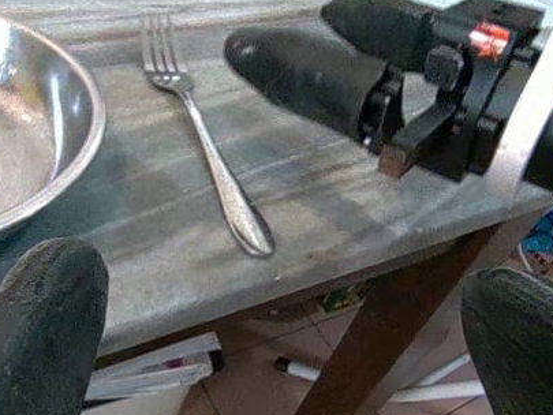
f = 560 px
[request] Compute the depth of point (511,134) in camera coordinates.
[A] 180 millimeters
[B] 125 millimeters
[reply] A
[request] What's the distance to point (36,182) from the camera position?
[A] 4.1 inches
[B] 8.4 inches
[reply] B
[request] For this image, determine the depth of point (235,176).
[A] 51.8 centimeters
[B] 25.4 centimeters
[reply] B
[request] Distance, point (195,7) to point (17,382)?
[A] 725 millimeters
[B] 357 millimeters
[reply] B
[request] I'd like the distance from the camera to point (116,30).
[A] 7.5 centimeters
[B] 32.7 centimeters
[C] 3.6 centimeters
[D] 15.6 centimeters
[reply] B
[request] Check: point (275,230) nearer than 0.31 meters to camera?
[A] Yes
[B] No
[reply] A
